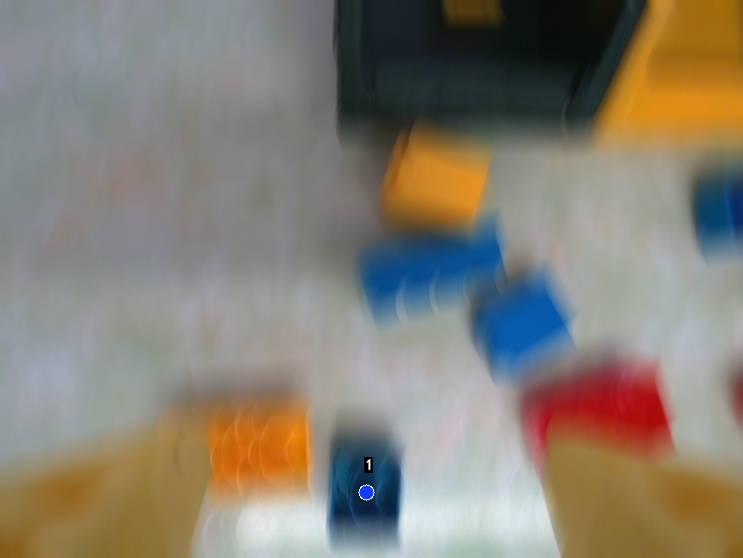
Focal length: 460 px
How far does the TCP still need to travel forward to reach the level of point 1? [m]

0.065m.

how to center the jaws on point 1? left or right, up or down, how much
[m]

0.005m left, 0.114m down.

